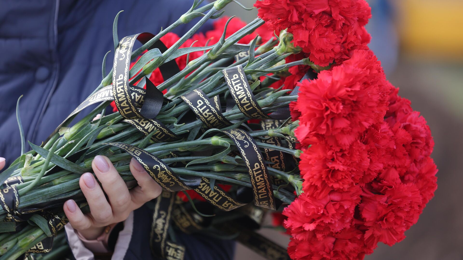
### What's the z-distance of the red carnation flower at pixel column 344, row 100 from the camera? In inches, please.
I'd say 14.8 in.

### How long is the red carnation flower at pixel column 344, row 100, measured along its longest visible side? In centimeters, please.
My estimate is 8.0 cm.

